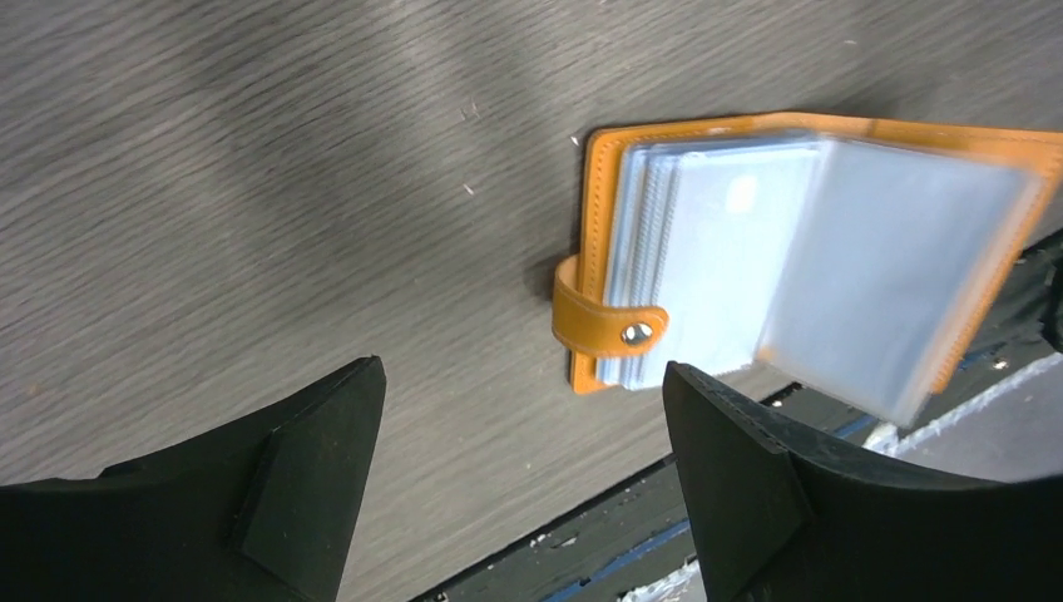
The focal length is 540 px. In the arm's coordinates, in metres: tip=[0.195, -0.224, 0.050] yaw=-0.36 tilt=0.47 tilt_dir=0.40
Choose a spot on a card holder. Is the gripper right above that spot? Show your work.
Card holder: pixel (599, 331)
Spot straight below the gripper: (481, 301)
Offset right in the image ≈ 0.029 m
Offset up in the image ≈ -0.001 m
Image right, in the arm's axes = (cos(yaw), sin(yaw)) = (cos(-0.36), sin(-0.36)) = (0.936, -0.352)
Image up, in the arm's axes = (-sin(yaw), cos(yaw)) = (0.352, 0.936)
Move = offset right * image right + offset up * image up = 0.029 * (0.936, -0.352) + (-0.001) * (0.352, 0.936) = (0.027, -0.011) m
Goal = tip + move = (0.195, -0.224) + (0.027, -0.011) = (0.222, -0.235) m
Distance to move = sqrt(0.027^2 + (-0.011)^2) = 0.029 m
Lined up (within 0.02 m)? 0.029 >= 0.02, so no
